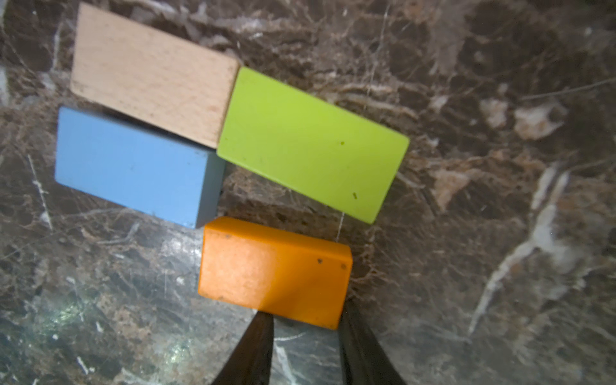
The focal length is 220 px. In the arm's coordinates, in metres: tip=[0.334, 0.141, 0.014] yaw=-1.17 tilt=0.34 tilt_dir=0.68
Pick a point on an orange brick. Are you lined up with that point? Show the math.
Orange brick: at (277, 271)
Where the gripper would land: (308, 314)
Gap right in the image: about -0.011 m
Gap up in the image: about 0.023 m
Image right, in the arm's axes = (cos(yaw), sin(yaw)) = (cos(-1.17), sin(-1.17)) = (0.390, -0.921)
Image up, in the arm's axes = (-sin(yaw), cos(yaw)) = (0.921, 0.390)
Move = gap right * image right + gap up * image up = -0.011 * (0.390, -0.921) + 0.023 * (0.921, 0.390) = (0.017, 0.019) m
Target = tip + move = (0.334, 0.141) + (0.017, 0.019) = (0.351, 0.160) m
Length of the move = sqrt(0.017^2 + 0.019^2) = 0.025 m
Lined up (within 0.02 m)? 0.025 >= 0.02, so no
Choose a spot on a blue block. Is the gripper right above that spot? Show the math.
Blue block: at (146, 170)
Where the gripper would land: (308, 314)
Gap right in the image: about -0.060 m
Gap up in the image: about 0.059 m
Image right, in the arm's axes = (cos(yaw), sin(yaw)) = (cos(-1.17), sin(-1.17)) = (0.390, -0.921)
Image up, in the arm's axes = (-sin(yaw), cos(yaw)) = (0.921, 0.390)
Move = gap right * image right + gap up * image up = -0.060 * (0.390, -0.921) + 0.059 * (0.921, 0.390) = (0.031, 0.078) m
Target = tip + move = (0.334, 0.141) + (0.031, 0.078) = (0.365, 0.219) m
Length of the move = sqrt(0.031^2 + 0.078^2) = 0.084 m
Lined up (within 0.02 m)? 0.084 >= 0.02, so no
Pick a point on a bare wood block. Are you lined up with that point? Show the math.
Bare wood block: at (148, 74)
Where the gripper would land: (308, 314)
Gap right in the image: about -0.055 m
Gap up in the image: about 0.090 m
Image right, in the arm's axes = (cos(yaw), sin(yaw)) = (cos(-1.17), sin(-1.17)) = (0.390, -0.921)
Image up, in the arm's axes = (-sin(yaw), cos(yaw)) = (0.921, 0.390)
Move = gap right * image right + gap up * image up = -0.055 * (0.390, -0.921) + 0.090 * (0.921, 0.390) = (0.061, 0.086) m
Target = tip + move = (0.334, 0.141) + (0.061, 0.086) = (0.395, 0.227) m
Length of the move = sqrt(0.061^2 + 0.086^2) = 0.105 m
Lined up (within 0.02 m)? 0.105 >= 0.02, so no
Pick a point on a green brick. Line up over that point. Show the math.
Green brick: at (289, 137)
Where the gripper would land: (308, 314)
Gap right in the image: about -0.005 m
Gap up in the image: about 0.070 m
Image right, in the arm's axes = (cos(yaw), sin(yaw)) = (cos(-1.17), sin(-1.17)) = (0.390, -0.921)
Image up, in the arm's axes = (-sin(yaw), cos(yaw)) = (0.921, 0.390)
Move = gap right * image right + gap up * image up = -0.005 * (0.390, -0.921) + 0.070 * (0.921, 0.390) = (0.063, 0.032) m
Target = tip + move = (0.334, 0.141) + (0.063, 0.032) = (0.397, 0.173) m
Length of the move = sqrt(0.063^2 + 0.032^2) = 0.071 m
Lined up before the move (within 0.02 m)? 0.071 >= 0.02, so no
